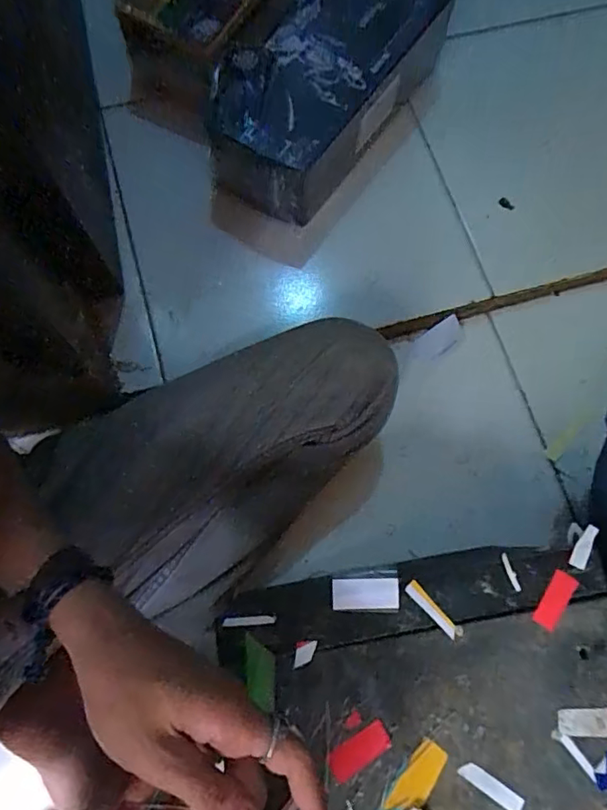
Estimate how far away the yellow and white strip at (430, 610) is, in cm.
37.3
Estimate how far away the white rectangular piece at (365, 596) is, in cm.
36.6
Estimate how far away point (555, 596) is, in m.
0.373
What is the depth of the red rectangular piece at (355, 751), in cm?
34.1
